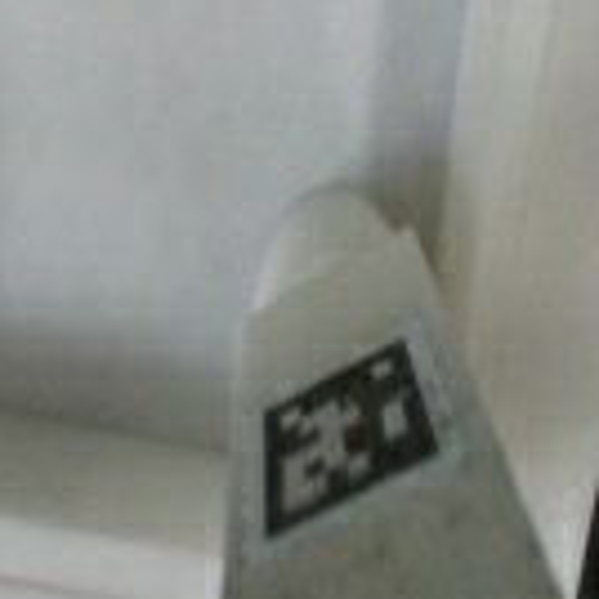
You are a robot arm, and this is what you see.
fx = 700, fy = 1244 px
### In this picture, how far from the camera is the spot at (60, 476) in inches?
5 in.

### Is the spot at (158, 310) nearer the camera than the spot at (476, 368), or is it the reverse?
The spot at (476, 368).

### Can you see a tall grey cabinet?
No.

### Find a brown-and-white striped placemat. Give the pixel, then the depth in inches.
Can't see any brown-and-white striped placemat.

